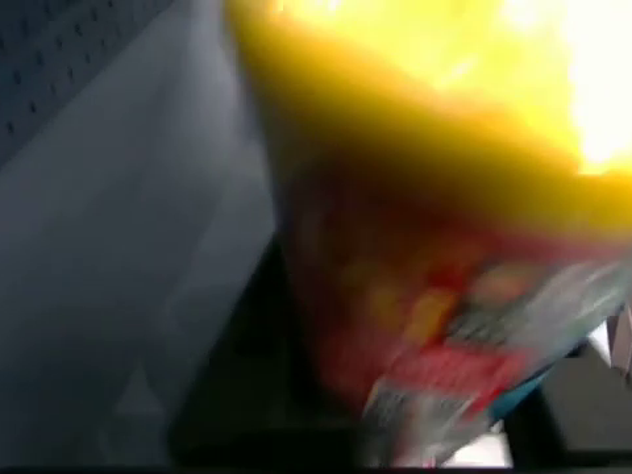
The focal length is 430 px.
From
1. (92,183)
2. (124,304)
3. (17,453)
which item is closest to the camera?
(17,453)

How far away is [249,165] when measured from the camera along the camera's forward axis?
31.3cm

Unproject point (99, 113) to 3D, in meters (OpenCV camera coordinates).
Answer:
(-0.166, -0.094, 0.349)

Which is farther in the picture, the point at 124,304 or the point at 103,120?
the point at 103,120

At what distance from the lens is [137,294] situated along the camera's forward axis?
0.25 m

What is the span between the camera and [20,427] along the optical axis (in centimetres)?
20.5

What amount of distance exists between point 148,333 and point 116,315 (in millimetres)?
21

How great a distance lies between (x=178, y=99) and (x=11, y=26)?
0.367 feet

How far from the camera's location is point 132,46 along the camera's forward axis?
41.6 centimetres

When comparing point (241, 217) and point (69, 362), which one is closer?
point (69, 362)

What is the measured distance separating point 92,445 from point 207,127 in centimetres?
22.7

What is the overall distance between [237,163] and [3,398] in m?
0.18

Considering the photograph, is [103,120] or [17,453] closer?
[17,453]

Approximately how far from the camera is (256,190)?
0.30m

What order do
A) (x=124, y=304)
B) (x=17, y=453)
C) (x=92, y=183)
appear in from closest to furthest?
(x=17, y=453)
(x=124, y=304)
(x=92, y=183)

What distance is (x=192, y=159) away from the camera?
1.037 ft

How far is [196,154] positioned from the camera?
319 millimetres

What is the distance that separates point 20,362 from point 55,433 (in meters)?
0.04

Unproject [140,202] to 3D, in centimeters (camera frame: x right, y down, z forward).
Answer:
(-11.3, -2.2, 29.0)

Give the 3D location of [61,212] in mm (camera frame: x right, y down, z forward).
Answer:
(-158, -15, 283)

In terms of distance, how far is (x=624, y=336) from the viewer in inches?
15.10

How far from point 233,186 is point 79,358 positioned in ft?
0.45

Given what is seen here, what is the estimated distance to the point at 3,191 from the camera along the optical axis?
11.59 inches
